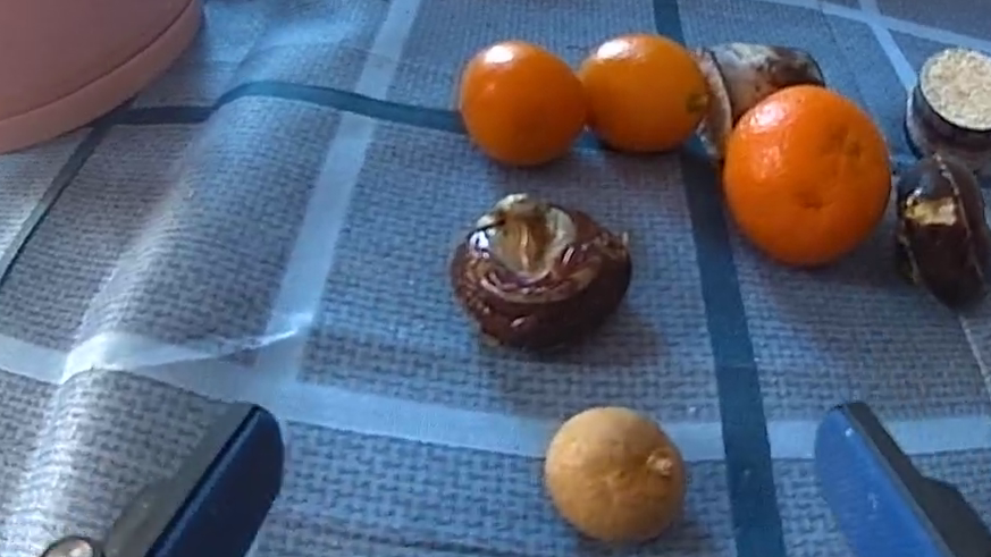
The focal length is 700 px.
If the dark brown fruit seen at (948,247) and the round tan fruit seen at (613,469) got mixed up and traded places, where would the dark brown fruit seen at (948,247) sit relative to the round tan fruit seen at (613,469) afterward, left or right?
left
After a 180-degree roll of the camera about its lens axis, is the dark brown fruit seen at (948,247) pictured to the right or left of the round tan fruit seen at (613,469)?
left
